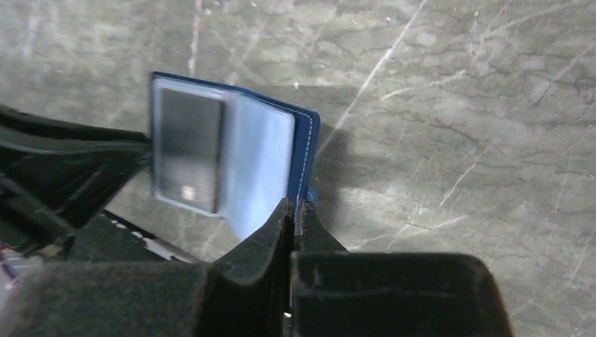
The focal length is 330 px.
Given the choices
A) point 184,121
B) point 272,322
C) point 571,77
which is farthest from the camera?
point 184,121

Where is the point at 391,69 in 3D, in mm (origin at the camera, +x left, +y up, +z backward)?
(-53, 56, -183)

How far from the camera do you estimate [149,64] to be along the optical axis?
0.257 meters

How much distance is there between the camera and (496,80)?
0.534 feet

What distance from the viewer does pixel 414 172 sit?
0.628 feet

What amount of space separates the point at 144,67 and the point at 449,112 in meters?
0.224

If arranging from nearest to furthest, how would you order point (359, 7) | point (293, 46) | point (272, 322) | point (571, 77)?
point (272, 322) → point (571, 77) → point (359, 7) → point (293, 46)

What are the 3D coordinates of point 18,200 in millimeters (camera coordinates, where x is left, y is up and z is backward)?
(160, -18, -193)

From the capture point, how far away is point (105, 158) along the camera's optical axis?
0.769 feet

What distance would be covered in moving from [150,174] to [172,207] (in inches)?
1.35

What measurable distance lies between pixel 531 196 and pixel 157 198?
0.258m

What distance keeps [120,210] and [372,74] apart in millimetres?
263

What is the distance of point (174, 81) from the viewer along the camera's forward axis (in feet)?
0.757

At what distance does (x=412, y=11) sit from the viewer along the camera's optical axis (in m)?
0.172

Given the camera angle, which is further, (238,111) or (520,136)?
(238,111)

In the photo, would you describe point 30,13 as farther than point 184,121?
Yes

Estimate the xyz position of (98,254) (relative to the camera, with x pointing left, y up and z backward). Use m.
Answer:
(0.204, -0.088, -0.343)

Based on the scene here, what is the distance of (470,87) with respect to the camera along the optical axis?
169 millimetres

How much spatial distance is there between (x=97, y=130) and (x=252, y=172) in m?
0.121

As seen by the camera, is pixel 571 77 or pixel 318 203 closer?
pixel 571 77

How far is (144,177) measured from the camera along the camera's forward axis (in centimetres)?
29.1

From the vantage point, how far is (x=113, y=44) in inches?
10.57

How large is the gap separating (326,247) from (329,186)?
0.127 metres
